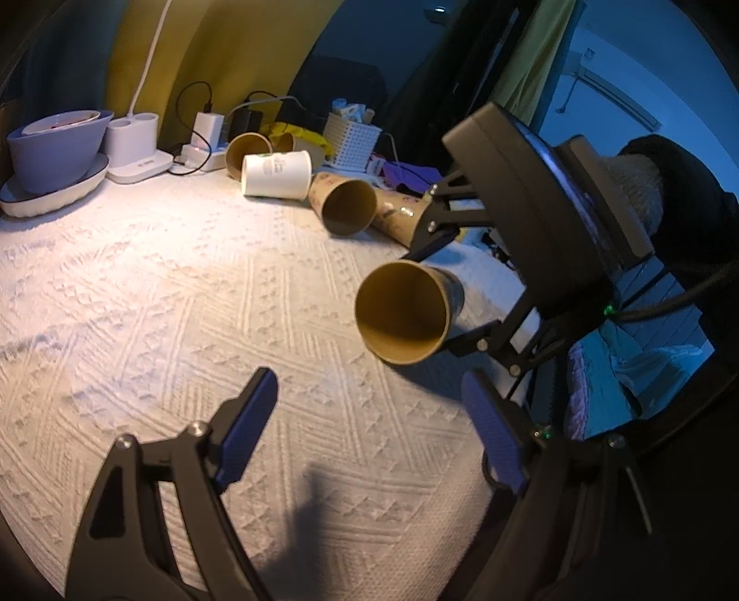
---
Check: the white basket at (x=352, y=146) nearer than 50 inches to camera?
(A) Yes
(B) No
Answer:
A
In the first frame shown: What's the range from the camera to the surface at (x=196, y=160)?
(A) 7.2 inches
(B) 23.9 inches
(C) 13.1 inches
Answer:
C
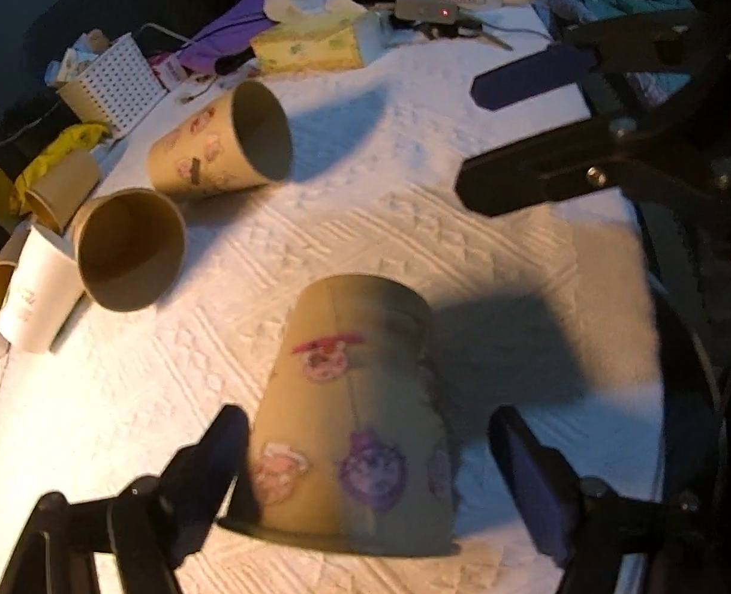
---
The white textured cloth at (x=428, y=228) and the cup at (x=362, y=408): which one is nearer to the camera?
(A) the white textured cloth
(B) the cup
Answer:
B
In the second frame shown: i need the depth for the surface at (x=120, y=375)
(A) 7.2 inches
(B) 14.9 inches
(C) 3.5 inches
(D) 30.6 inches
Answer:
A
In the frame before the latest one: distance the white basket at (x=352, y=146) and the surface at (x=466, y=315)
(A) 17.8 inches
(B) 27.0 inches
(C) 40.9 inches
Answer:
A
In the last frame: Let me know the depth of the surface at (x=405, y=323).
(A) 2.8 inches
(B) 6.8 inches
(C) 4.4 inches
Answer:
C
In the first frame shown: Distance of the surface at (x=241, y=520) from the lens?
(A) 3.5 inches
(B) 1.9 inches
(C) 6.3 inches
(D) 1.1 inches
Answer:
A
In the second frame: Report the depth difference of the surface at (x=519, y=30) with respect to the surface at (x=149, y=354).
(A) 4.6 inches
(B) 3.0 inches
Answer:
A
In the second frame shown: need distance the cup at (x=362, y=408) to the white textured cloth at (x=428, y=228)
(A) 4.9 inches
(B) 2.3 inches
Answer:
A
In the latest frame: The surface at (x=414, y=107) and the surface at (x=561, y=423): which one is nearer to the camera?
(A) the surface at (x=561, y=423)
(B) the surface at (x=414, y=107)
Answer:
A
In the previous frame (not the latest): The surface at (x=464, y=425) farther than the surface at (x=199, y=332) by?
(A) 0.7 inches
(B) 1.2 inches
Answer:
B
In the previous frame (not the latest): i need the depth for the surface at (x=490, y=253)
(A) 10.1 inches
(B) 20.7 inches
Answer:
B
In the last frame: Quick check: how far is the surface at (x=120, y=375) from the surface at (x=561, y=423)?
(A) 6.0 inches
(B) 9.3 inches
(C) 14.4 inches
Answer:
B
